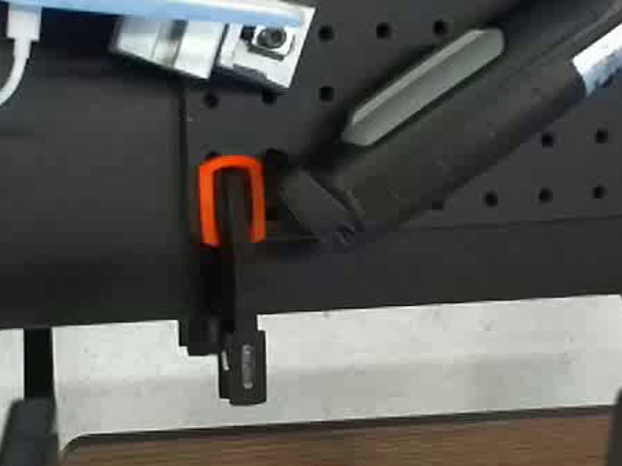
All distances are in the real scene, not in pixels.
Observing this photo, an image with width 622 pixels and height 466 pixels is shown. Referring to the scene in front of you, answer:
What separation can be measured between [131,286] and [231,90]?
0.101m

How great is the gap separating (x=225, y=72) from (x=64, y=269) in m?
0.118

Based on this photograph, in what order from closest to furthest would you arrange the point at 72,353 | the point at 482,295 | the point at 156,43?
the point at 156,43, the point at 482,295, the point at 72,353

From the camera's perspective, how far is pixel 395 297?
0.512 meters

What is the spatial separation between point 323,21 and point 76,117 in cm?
11.7

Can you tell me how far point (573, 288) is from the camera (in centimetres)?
52.9

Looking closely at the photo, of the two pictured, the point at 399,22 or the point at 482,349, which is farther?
the point at 482,349

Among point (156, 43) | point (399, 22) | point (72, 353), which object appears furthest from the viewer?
point (72, 353)

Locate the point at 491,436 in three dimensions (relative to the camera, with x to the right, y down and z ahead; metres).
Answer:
(0.102, 0.117, 0.591)

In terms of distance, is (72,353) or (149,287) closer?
(149,287)

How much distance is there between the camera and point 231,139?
460 mm

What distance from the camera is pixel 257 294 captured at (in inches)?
19.37

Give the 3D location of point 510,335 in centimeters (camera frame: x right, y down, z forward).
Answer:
(26.9, 14.3, 142.7)

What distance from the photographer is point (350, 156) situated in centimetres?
43.4

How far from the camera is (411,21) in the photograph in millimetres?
468

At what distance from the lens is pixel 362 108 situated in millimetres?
439

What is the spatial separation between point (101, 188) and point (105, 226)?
0.018 m

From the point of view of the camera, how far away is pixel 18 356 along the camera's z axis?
126.4 cm

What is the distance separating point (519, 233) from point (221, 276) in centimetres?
15.8

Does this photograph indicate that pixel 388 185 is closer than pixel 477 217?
Yes

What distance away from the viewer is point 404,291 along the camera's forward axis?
0.511 metres

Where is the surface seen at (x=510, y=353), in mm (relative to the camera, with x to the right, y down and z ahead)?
(270, 168, 1430)

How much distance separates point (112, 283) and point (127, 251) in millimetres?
17
